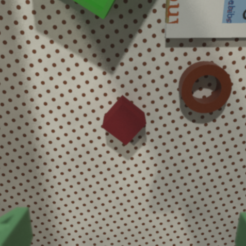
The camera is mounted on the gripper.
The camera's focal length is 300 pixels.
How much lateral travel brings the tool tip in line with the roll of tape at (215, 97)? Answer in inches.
3.4 to the right

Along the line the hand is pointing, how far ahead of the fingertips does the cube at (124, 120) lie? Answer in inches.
8.5

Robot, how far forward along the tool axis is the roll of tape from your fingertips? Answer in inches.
9.5

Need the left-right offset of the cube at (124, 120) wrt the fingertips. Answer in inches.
0.5 to the left

